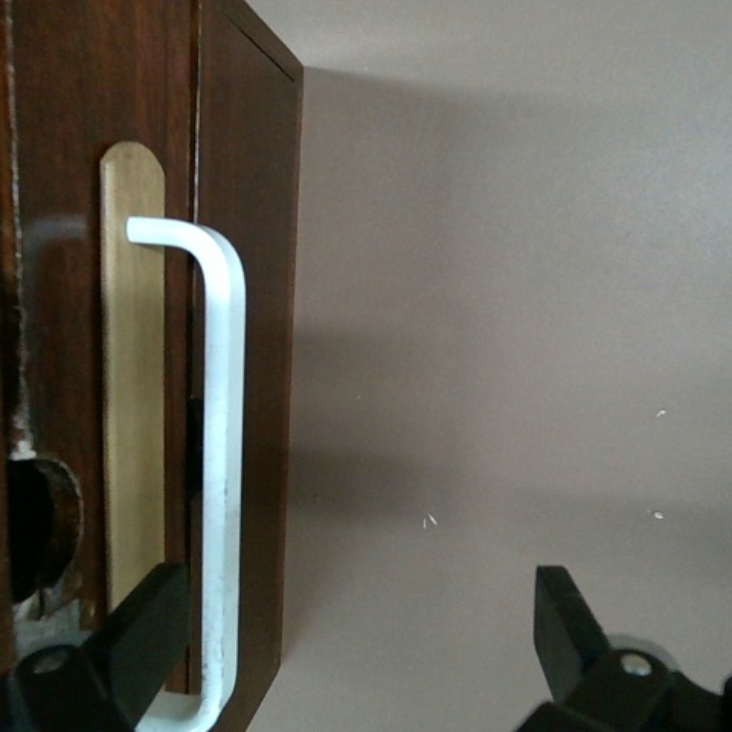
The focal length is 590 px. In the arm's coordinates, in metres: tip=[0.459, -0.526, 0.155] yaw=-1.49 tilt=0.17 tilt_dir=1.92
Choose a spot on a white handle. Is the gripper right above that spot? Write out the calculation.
White handle: at (218, 586)
Where the gripper would land: (428, 446)
Error right in the picture ≈ -0.048 m
Error up in the picture ≈ -0.005 m
Picture right, in the arm's axes = (cos(yaw), sin(yaw)) = (cos(-1.49), sin(-1.49)) = (0.081, -0.997)
Picture up, in the arm's axes = (-sin(yaw), cos(yaw)) = (0.997, 0.081)
Move = error right × picture right + error up × picture up = -0.048 × (0.081, -0.997) + (-0.005) × (0.997, 0.081) = (-0.009, 0.047) m
Goal = tip + move = (0.459, -0.526) + (-0.009, 0.047) = (0.450, -0.479) m
Distance to move = √((-0.009)² + 0.047²) = 0.048 m
Lined up (within 0.02 m)? 0.048 ≥ 0.02, so no
